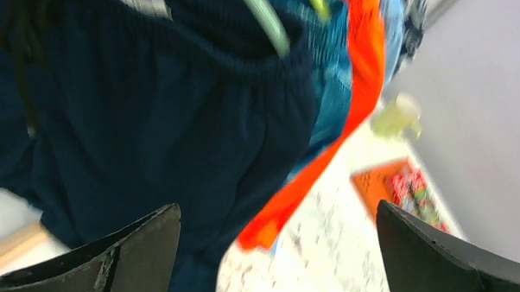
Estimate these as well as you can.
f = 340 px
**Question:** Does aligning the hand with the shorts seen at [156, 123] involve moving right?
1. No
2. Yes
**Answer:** 1

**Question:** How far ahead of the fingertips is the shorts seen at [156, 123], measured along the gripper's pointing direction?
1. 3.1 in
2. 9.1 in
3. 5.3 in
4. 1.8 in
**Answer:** 3

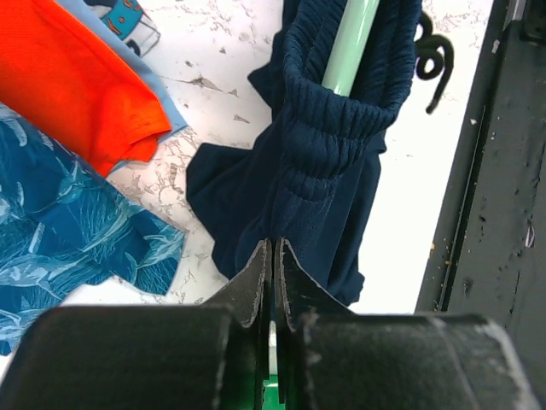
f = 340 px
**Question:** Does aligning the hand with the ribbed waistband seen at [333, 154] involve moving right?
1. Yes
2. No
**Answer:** 1

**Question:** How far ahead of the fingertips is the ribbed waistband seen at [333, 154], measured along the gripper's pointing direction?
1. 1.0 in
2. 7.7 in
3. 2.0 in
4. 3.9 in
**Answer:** 3

